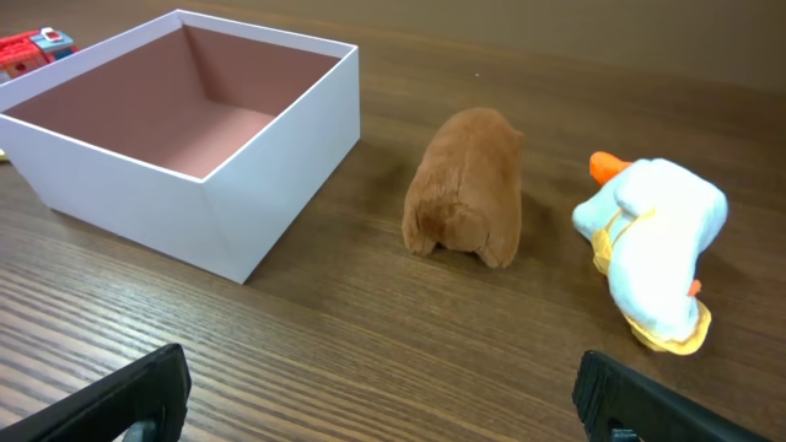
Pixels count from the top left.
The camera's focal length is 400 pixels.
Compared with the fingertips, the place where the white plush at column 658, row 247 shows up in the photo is higher.
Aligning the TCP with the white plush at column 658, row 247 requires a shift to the right.
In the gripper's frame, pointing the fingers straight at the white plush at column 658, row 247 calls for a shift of 6.0 in to the right and 1.4 in down.
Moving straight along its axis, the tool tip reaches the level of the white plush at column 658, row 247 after 5.0 in.
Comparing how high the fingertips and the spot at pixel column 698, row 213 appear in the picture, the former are lower.
